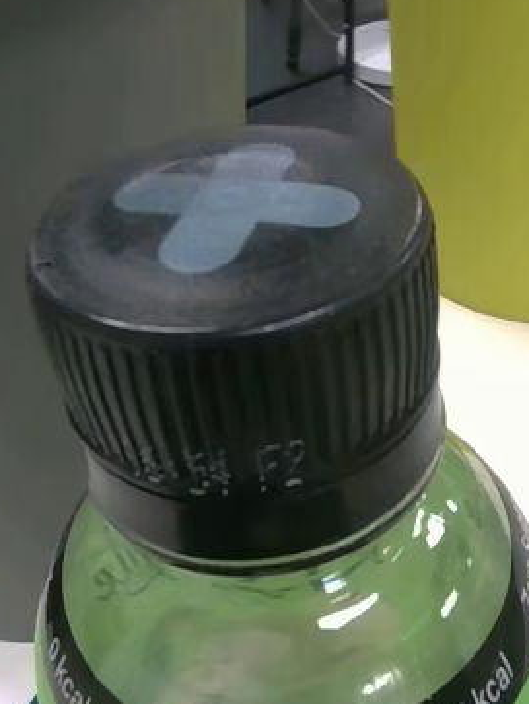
| camera depth of the point at [152, 452] | 0.077 m |
| dist the point at [86, 164] to the point at [362, 115] | 2.185 m |
| direct distance the point at [366, 86]–the point at [156, 407] | 2.482 m |
| Euclidean the point at [212, 35]–the point at [152, 452] | 0.136 m |
| the point at [212, 35] z distance from camera | 0.185 m |
